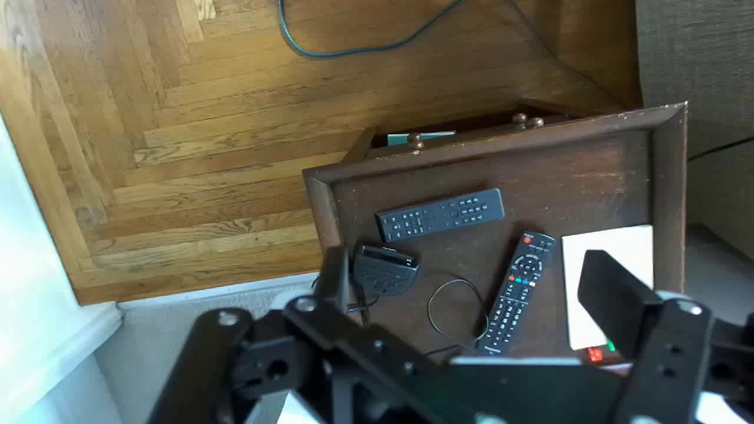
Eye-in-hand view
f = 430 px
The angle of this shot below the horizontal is 71°.
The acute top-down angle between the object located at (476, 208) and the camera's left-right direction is 15°.
